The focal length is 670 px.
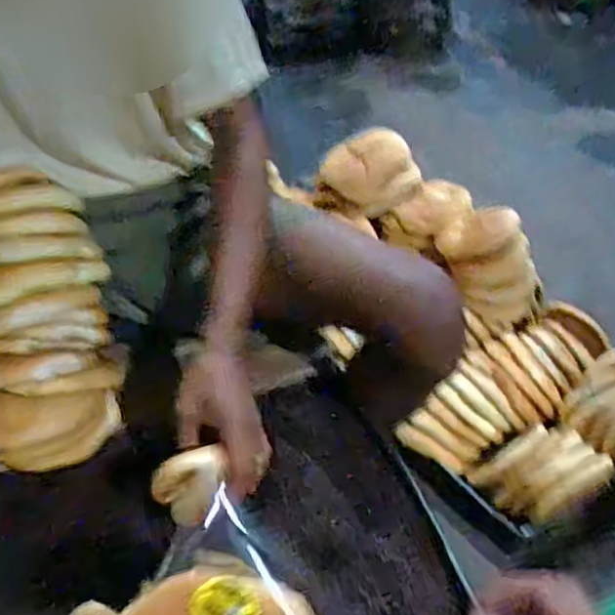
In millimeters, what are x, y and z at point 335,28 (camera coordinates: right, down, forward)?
(104, -1041, 2500)

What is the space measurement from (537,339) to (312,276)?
505mm

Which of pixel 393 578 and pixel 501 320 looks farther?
pixel 501 320

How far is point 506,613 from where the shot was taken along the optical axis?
1.271ft

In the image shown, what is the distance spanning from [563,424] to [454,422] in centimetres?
17.3

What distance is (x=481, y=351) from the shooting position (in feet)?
3.638

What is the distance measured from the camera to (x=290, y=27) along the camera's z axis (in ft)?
8.374

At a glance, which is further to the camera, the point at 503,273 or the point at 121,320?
the point at 503,273

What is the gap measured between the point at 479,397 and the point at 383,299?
0.332m

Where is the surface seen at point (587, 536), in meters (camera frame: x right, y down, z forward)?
(0.382, 0.312, 0.915)

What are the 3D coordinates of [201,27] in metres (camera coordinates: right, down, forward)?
(-0.115, -0.303, 0.725)

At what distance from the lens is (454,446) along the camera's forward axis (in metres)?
1.015

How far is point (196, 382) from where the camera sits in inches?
25.54

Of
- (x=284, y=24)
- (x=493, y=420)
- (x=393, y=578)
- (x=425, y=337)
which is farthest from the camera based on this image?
(x=284, y=24)

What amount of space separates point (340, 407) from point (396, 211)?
51.4 centimetres

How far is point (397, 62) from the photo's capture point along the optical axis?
8.154ft

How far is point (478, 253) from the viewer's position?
46.02 inches

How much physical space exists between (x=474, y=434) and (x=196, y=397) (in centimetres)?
55.0

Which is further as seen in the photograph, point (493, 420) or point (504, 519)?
point (493, 420)

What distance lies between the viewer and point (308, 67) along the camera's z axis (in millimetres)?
2570

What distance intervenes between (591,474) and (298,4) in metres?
2.131

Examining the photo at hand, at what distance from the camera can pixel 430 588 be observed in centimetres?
64.5

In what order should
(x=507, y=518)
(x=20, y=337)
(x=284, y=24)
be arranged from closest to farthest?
(x=20, y=337), (x=507, y=518), (x=284, y=24)
